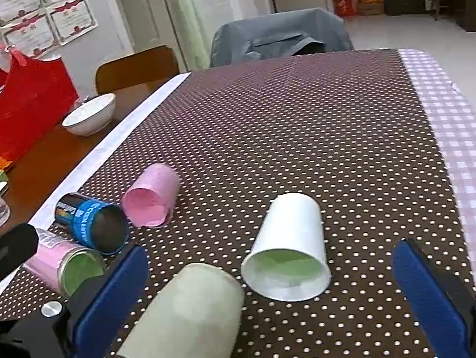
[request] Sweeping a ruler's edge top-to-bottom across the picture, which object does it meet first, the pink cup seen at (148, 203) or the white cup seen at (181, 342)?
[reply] The pink cup
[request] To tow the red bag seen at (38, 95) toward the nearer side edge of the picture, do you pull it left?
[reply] Yes
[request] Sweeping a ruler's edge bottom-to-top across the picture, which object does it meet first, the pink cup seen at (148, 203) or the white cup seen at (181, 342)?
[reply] The white cup
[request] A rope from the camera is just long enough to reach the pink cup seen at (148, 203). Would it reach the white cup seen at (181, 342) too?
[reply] Yes
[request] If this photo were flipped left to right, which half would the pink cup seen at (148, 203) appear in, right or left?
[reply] Right
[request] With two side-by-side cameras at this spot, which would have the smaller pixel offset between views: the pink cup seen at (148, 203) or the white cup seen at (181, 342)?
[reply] The pink cup
